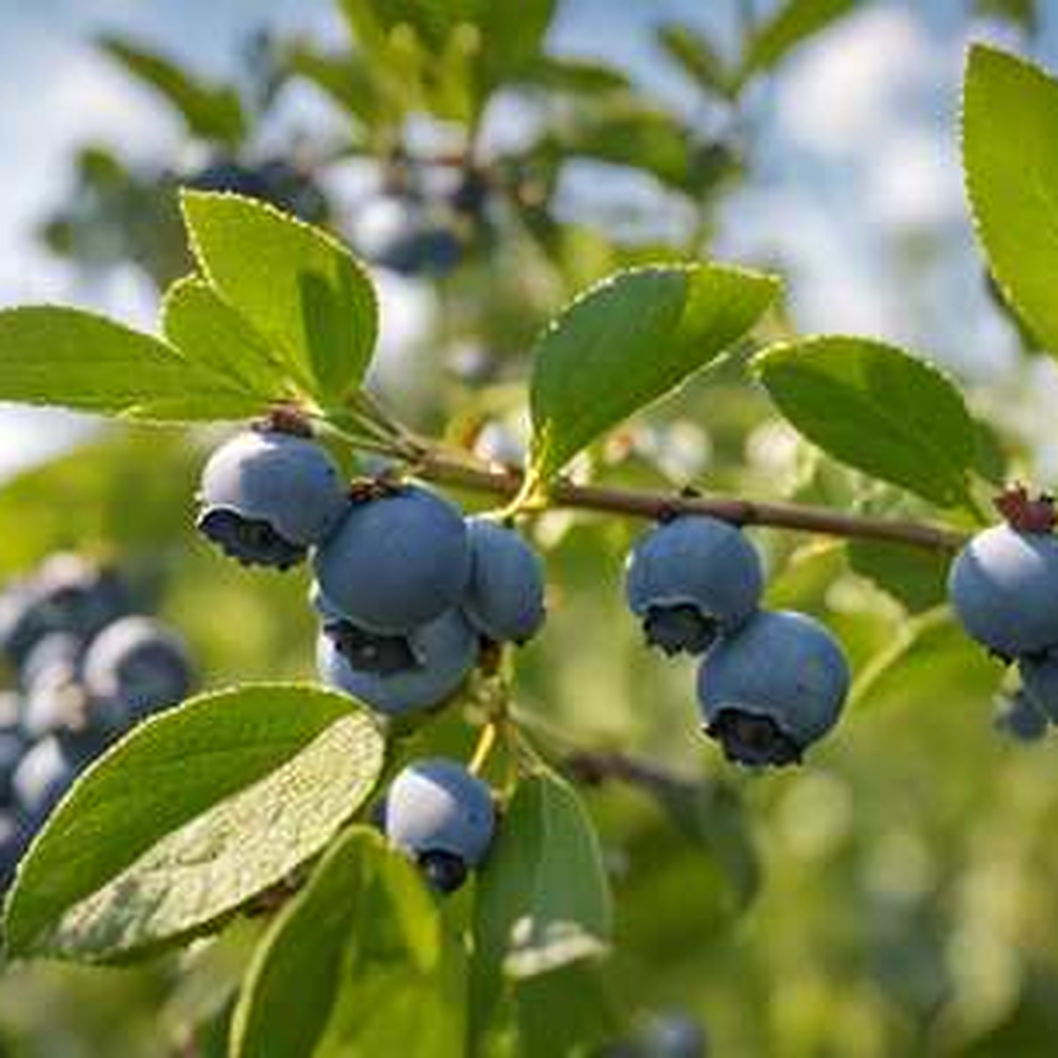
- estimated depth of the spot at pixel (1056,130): 236 millimeters
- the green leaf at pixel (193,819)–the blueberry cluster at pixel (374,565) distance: 27 millimeters
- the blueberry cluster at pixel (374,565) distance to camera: 224 millimeters
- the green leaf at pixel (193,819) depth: 230 millimeters
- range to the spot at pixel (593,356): 238 millimeters
